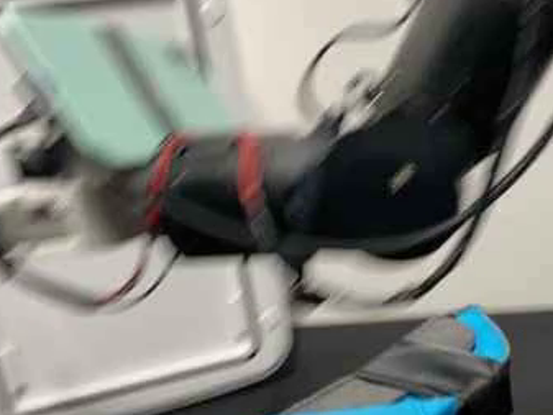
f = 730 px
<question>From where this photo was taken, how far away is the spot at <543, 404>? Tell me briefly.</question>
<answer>The spot at <543, 404> is at a depth of 0.535 m.</answer>
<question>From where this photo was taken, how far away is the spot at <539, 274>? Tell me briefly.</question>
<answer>The spot at <539, 274> is at a depth of 0.726 m.</answer>
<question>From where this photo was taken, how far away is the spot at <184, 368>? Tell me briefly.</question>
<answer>The spot at <184, 368> is at a depth of 0.660 m.</answer>
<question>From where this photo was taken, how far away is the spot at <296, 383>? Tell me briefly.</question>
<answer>The spot at <296, 383> is at a depth of 0.661 m.</answer>
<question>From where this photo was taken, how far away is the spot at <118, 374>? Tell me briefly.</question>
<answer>The spot at <118, 374> is at a depth of 0.657 m.</answer>
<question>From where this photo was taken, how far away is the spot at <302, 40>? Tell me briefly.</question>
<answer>The spot at <302, 40> is at a depth of 0.726 m.</answer>
